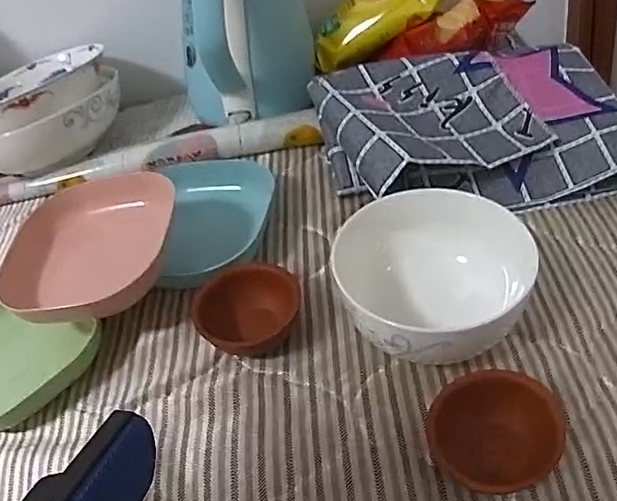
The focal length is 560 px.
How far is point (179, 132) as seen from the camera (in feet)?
2.019

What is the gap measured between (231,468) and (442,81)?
366mm

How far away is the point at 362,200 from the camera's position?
0.464 meters

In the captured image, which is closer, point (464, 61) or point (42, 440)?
point (42, 440)

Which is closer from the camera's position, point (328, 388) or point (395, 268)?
point (328, 388)

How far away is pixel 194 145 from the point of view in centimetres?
53.1

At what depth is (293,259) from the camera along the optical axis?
0.423 metres

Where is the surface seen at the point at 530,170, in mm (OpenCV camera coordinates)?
(182, -68, 434)

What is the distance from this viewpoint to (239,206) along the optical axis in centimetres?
47.5

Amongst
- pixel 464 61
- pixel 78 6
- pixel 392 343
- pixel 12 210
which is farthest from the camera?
pixel 78 6

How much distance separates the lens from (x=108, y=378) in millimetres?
365

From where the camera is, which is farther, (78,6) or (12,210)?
(78,6)

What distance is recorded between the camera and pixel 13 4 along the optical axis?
0.604 meters

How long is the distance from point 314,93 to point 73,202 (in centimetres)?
23.4

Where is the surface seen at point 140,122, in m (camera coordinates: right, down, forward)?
(-0.209, -0.154, 0.651)

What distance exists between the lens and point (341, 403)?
322mm

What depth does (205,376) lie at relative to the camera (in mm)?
354

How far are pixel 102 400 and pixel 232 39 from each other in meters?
0.342

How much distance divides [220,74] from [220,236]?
153mm

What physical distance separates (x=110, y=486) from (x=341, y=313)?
0.953ft

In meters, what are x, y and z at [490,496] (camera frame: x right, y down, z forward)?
(0.092, 0.129, 0.261)

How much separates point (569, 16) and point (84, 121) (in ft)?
2.035

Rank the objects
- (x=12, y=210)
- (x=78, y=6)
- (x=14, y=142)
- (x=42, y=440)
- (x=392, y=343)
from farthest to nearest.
1. (x=78, y=6)
2. (x=12, y=210)
3. (x=14, y=142)
4. (x=42, y=440)
5. (x=392, y=343)
